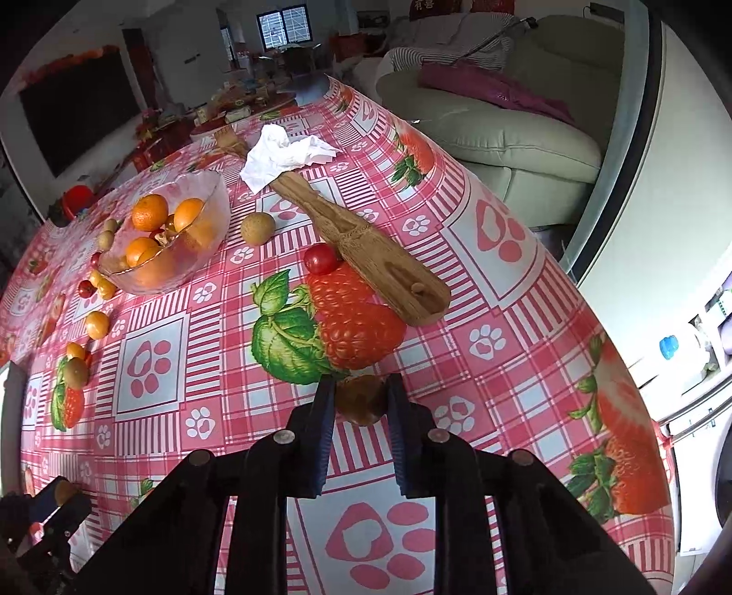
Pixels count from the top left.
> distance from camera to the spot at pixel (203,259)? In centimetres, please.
Roughly 17.7 centimetres
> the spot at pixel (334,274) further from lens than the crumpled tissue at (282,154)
No
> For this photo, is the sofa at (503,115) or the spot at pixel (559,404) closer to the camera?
The spot at pixel (559,404)
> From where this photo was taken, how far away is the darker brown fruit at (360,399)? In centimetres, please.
Roughly 11.3 centimetres
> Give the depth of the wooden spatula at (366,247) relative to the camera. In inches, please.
Roughly 6.7 inches
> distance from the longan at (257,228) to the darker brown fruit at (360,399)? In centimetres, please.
Roughly 14.1 centimetres
